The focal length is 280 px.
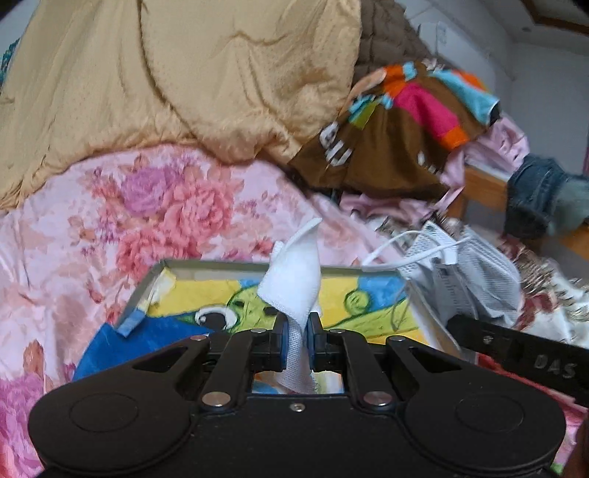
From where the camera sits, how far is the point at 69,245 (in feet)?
1.127

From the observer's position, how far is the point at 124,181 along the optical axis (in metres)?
0.455

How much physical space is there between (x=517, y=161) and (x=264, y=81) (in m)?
0.747

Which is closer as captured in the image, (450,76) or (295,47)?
(450,76)

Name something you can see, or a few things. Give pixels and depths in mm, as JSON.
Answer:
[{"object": "shallow cartoon-printed box", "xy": [368, 298], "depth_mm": 349}, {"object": "floral bed cover", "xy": [154, 205], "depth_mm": 460}, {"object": "white gauze cloth", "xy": [294, 283], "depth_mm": 150}]

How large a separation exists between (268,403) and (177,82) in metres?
0.783

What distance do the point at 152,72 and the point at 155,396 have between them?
32.16 inches

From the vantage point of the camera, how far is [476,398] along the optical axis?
0.165ft

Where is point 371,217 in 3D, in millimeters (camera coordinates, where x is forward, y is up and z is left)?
(518, 71, -142)

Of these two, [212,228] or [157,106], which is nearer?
[212,228]

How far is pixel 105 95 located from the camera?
0.489 m

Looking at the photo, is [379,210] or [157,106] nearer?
[379,210]

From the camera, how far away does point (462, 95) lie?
0.443 meters

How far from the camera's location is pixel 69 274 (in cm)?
27.7

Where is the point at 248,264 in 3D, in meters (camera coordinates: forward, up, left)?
(0.360, -0.014, 0.065)

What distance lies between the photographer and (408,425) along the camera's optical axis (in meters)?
0.046

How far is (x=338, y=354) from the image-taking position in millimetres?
100

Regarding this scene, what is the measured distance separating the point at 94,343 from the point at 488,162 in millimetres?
703
